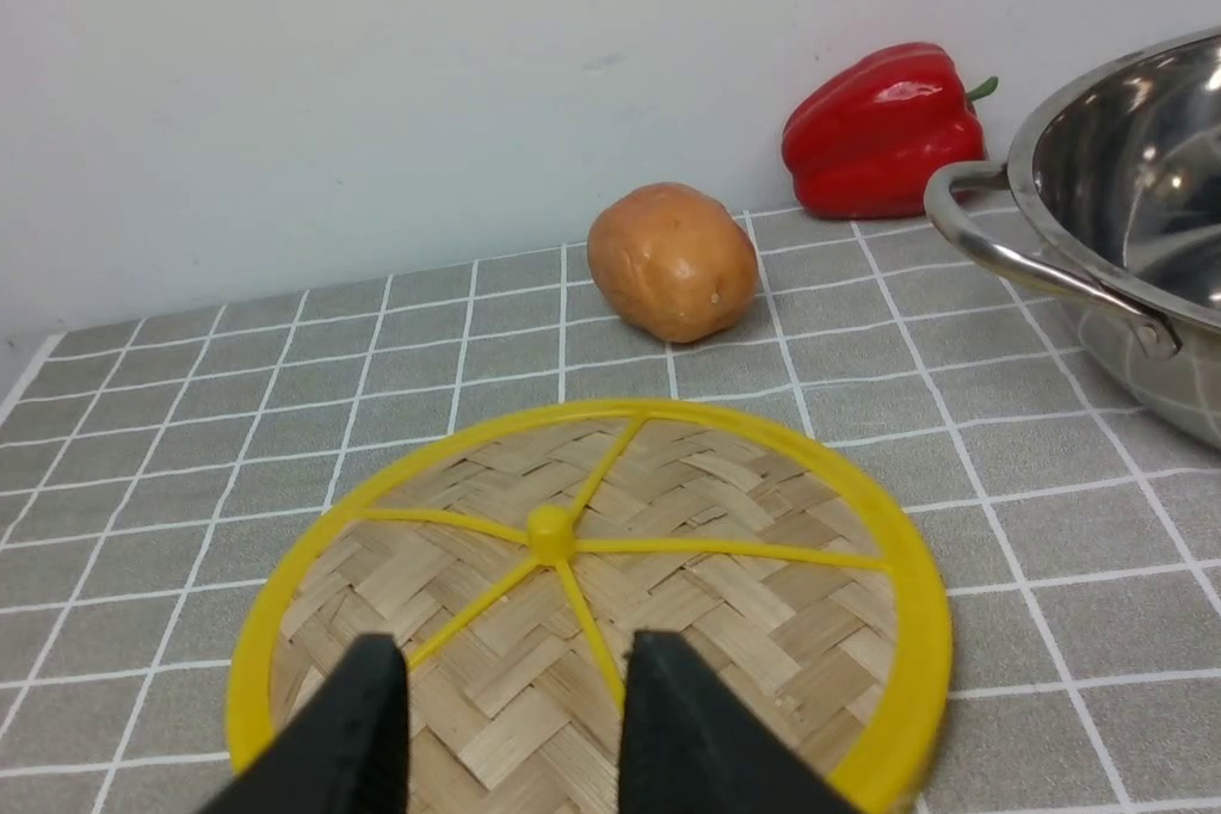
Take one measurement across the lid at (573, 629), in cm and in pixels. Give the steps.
Actual span: about 21.7 cm
Endpoints: (241, 629), (953, 629)
Span in pixels = 953 - 241 = 712 px
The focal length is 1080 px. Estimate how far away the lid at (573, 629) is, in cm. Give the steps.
Depth = focal length * actual span / span in pixels = 1080 * 21.7 / 712 = 32.9 cm
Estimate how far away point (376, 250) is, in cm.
58.9
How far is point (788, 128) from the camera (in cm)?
51.7
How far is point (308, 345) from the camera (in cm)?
54.0
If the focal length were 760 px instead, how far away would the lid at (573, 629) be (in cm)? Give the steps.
Depth = focal length * actual span / span in pixels = 760 * 21.7 / 712 = 23.2 cm
